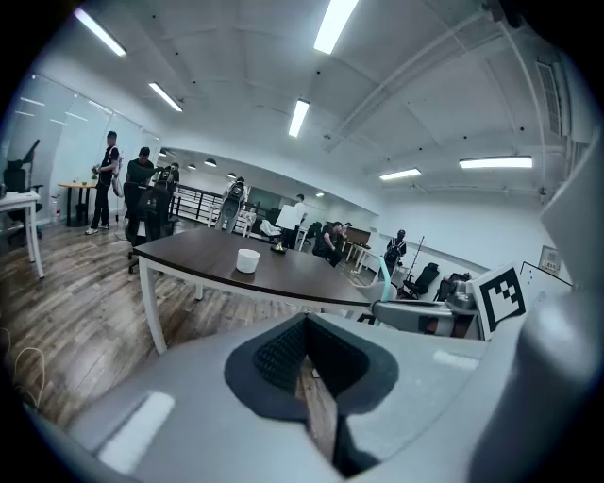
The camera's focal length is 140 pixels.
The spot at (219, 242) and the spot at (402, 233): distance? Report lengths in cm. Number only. 343.4
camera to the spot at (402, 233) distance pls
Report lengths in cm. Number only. 284.8
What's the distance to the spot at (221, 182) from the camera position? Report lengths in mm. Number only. 4286
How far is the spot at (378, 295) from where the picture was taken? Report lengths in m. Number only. 1.092
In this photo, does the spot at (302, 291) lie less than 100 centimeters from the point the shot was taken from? Yes.
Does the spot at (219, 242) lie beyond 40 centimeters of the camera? Yes.
